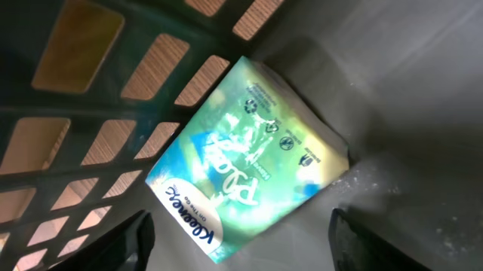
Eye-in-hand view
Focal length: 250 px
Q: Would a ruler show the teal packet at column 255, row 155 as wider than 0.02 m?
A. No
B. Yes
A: B
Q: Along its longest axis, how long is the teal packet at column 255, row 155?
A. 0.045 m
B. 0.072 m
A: B
